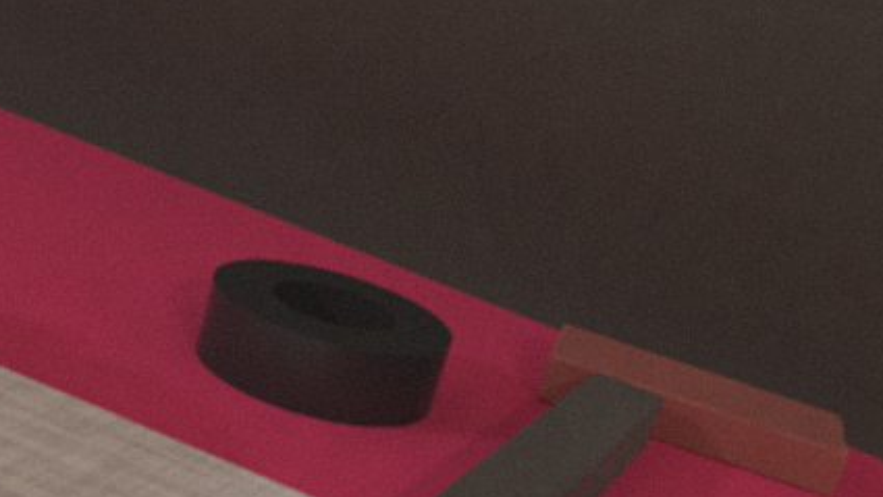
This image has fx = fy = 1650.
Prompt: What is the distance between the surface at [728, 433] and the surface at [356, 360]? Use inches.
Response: 4.5

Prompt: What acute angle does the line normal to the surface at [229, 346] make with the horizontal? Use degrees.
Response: 0

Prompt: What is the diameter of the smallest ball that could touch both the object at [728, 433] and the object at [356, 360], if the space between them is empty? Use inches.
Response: 1.4

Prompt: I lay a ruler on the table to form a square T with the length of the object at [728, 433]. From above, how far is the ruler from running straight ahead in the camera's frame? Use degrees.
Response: 10

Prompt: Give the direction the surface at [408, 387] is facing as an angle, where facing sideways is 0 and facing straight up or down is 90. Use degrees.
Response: 0

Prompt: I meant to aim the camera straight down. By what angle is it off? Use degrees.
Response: 76

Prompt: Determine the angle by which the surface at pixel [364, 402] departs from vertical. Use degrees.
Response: 0

